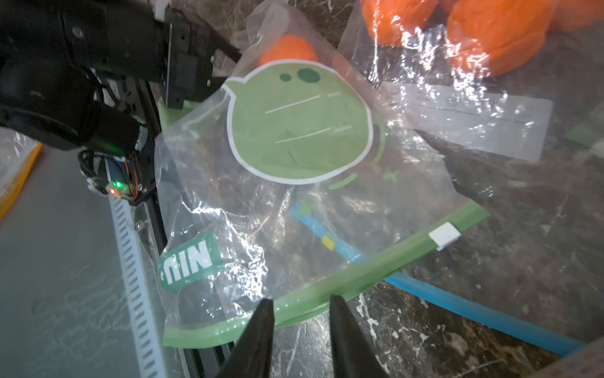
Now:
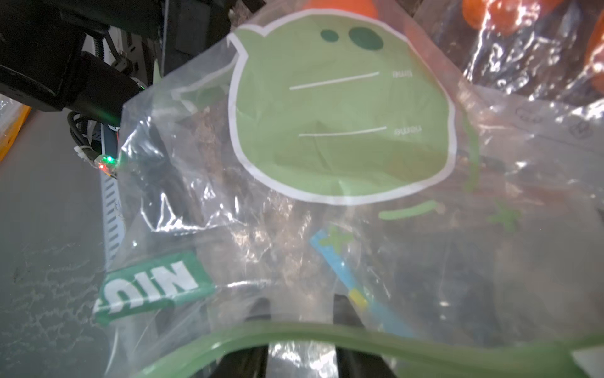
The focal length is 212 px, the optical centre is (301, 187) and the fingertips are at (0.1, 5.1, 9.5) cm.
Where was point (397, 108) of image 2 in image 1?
[334, 115]
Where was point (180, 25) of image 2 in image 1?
[177, 70]
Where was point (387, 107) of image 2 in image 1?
[328, 115]
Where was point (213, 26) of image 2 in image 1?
[200, 69]
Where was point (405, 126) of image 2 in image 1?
[341, 125]
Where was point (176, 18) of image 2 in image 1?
[175, 65]
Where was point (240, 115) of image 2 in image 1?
[235, 134]
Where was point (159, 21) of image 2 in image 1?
[163, 68]
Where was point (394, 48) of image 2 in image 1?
[327, 78]
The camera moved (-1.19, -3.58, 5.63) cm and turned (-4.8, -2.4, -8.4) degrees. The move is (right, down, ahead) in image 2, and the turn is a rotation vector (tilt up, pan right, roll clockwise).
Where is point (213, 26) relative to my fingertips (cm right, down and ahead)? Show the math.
Match in image 1: (200, 69)
Lens distortion: small, but non-square pixels can throw off triangulation
Depth by eye ≈ 12.4 cm
Right of the camera ≈ -5.2 cm
Down from the camera ≈ -8.8 cm
Offset = (right, down, depth) - fingertips = (-5.2, -8.8, 12.4) - (0.1, 5.1, 9.5) = (-5.3, -13.9, 2.9) cm
Would closing now pinch that exact spot? no
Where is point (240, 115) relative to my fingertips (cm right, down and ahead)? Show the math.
Match in image 1: (235, 134)
Lens distortion: small, but non-square pixels can throw off triangulation
Depth by eye ≈ 11.8 cm
Right of the camera ≈ -3.4 cm
Down from the camera ≈ -3.8 cm
Offset = (right, down, depth) - fingertips = (-3.4, -3.8, 11.8) - (0.1, 5.1, 9.5) = (-3.5, -8.9, 2.3) cm
Would closing now pinch that exact spot? no
